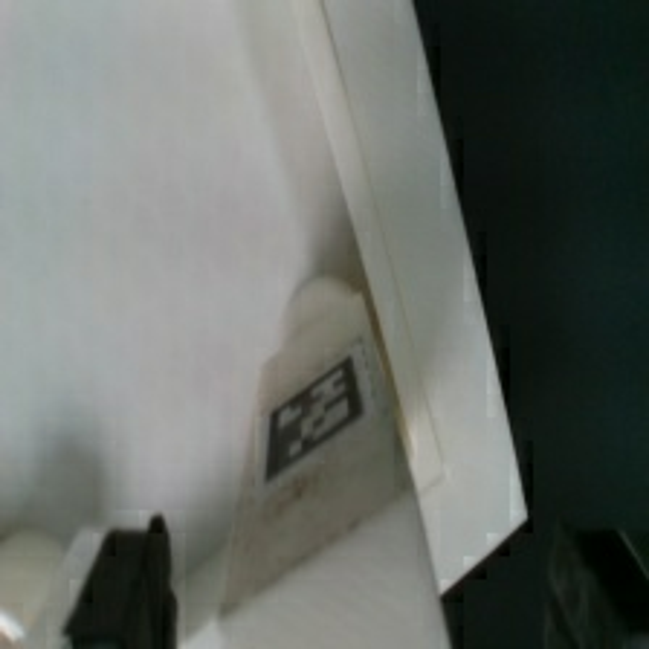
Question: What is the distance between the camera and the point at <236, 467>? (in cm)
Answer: 16.0cm

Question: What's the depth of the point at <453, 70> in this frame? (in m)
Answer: 0.146m

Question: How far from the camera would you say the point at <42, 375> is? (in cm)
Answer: 15.1cm

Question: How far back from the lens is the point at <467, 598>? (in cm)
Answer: 17.5cm

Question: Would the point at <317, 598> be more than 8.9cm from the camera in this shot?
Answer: no

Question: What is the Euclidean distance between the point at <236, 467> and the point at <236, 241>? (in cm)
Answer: 4.5cm

